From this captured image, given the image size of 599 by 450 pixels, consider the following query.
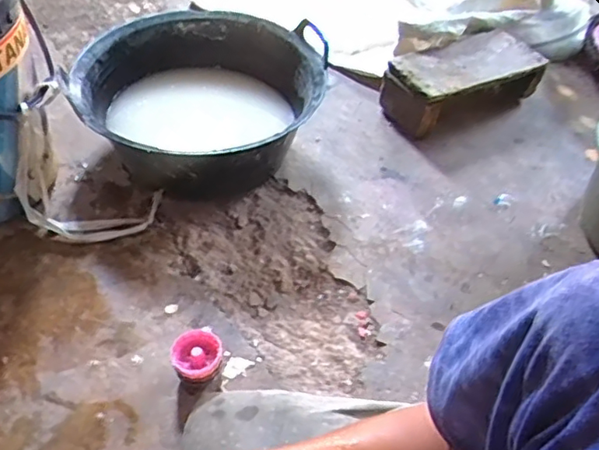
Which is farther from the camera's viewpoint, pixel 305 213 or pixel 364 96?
pixel 364 96

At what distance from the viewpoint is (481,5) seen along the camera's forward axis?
128.6 centimetres

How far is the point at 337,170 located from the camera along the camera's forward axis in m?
1.10

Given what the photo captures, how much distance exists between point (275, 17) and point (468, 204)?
1435mm

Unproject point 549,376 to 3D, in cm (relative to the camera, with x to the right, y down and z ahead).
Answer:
(12.2, 7.4, 28.3)

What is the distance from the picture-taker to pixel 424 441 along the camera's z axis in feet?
1.52

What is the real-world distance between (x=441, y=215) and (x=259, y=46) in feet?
1.53

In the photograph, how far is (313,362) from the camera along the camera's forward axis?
2.753ft

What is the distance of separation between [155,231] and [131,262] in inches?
2.87

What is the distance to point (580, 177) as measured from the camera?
45.91 inches

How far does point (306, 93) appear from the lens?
3.456 feet

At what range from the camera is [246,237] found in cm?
100.4

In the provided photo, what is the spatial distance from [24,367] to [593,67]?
1337 mm

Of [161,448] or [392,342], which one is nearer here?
[161,448]

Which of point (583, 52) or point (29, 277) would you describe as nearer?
point (29, 277)

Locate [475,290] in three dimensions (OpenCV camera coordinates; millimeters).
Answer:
(286, 107, 940)

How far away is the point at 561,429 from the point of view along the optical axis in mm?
271

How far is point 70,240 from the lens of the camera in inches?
36.96

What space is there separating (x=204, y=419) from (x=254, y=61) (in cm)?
68.9

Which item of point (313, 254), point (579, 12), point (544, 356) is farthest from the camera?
point (579, 12)

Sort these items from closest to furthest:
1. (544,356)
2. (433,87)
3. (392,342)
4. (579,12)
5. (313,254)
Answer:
(544,356) → (392,342) → (313,254) → (433,87) → (579,12)

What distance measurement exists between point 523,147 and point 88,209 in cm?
87.9

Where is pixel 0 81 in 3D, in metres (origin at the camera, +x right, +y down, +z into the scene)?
(-0.419, -0.201, 0.812)
